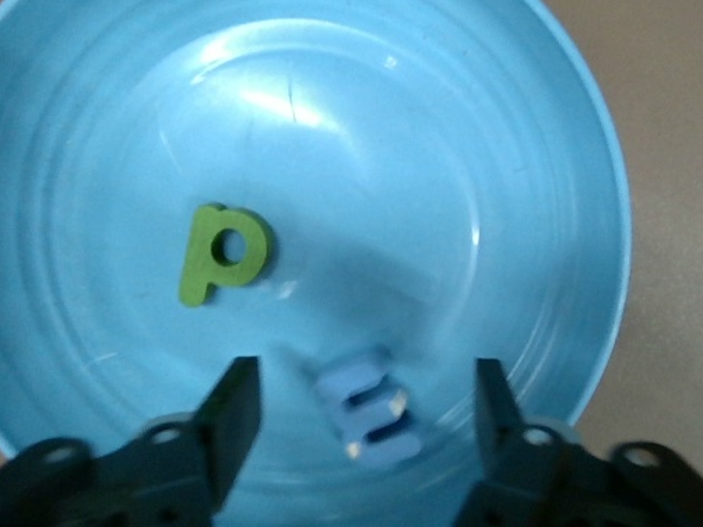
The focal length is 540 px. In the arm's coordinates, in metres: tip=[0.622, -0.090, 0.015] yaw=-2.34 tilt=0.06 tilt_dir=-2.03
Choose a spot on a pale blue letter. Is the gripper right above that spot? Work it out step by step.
Pale blue letter: pixel (366, 408)
Where the gripper would land: (366, 392)
Gap right in the image ≈ 0.000 m
Gap up in the image ≈ -0.006 m
Image right, in the arm's axes = (cos(yaw), sin(yaw)) = (cos(-2.34), sin(-2.34)) = (-0.696, -0.718)
Image up, in the arm's axes = (-sin(yaw), cos(yaw)) = (0.718, -0.696)
Move = gap right × image right + gap up × image up = 0.000 × (-0.696, -0.718) + (-0.006) × (0.718, -0.696) = (-0.004, 0.004) m
Goal = tip + move = (0.622, -0.090) + (-0.004, 0.004) = (0.618, -0.086) m
Distance to move = √((-0.004)² + 0.004²) = 0.006 m
Lined up (within 0.02 m)? 0.006 < 0.02, so yes
